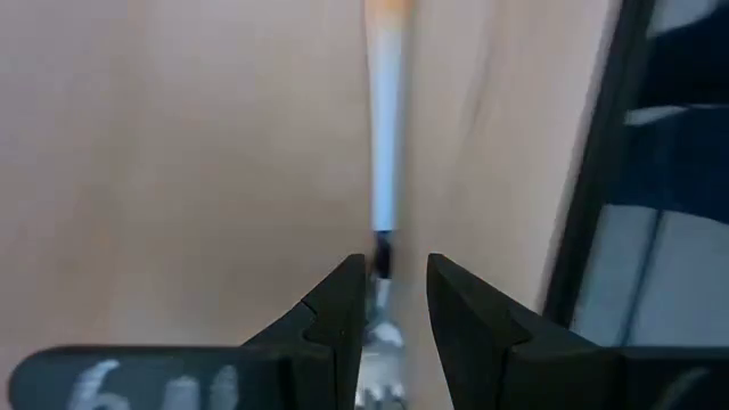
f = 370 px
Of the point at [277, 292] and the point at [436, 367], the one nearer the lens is the point at [277, 292].
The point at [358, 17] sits 0.104 metres from the camera.
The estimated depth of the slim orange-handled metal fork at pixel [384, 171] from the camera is 0.115 metres.
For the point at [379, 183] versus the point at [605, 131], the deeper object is the point at [605, 131].
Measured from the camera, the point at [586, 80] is 0.141 metres away.
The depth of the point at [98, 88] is 0.084 metres.
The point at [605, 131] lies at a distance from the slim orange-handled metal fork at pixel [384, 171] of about 0.100 metres.
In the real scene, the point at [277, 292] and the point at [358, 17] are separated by 0.082 metres, point to point.
